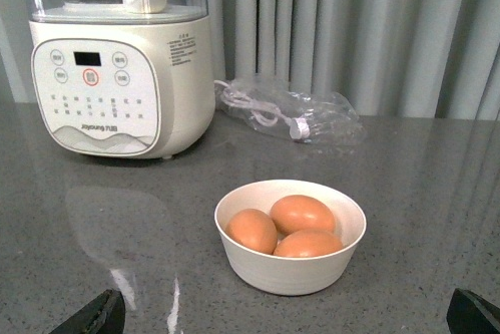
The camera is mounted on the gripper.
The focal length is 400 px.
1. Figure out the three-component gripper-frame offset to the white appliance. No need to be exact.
14 centimetres left, 0 centimetres up, 37 centimetres forward
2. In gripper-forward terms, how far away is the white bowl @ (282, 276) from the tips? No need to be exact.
15 centimetres
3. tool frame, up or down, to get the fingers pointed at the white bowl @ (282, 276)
down
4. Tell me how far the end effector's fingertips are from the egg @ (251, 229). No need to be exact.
21 centimetres
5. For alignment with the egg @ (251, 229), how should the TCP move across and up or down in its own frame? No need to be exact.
1 centimetre left, 10 centimetres down
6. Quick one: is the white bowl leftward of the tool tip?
nope
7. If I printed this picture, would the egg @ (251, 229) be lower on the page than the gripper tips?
nope
